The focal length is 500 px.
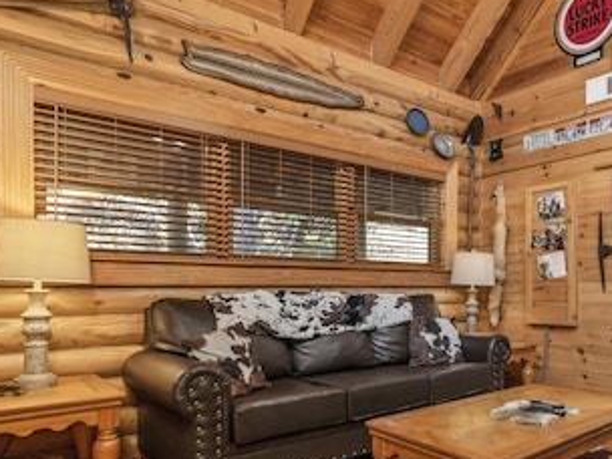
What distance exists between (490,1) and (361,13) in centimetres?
108

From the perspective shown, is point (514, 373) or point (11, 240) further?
point (514, 373)

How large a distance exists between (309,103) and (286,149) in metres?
0.41

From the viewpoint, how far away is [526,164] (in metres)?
4.18

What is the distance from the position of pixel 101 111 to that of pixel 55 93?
21 centimetres

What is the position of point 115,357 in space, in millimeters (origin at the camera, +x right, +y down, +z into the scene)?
(-1009, 746, 3148)

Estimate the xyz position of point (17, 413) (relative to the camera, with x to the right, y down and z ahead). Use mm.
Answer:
(-1078, 744, 2266)

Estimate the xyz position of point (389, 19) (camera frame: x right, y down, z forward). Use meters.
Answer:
(0.71, -1.63, 4.12)

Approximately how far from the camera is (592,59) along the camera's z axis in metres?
3.68

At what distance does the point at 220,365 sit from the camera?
2636 mm

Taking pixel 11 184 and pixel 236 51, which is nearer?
pixel 11 184

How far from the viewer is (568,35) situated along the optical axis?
12.8 feet

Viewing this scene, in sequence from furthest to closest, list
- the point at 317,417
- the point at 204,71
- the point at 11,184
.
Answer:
the point at 204,71 > the point at 11,184 > the point at 317,417

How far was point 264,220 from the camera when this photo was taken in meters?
3.69

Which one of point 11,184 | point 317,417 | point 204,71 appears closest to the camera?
point 317,417

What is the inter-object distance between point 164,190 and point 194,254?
1.37 ft

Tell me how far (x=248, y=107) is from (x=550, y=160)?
94.7 inches

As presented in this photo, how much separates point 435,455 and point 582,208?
110 inches

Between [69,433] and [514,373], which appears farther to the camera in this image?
[514,373]

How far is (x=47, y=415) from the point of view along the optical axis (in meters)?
2.32

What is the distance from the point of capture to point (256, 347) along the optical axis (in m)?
3.05

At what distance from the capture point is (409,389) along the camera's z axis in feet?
9.43

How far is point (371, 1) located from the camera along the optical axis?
4.12m
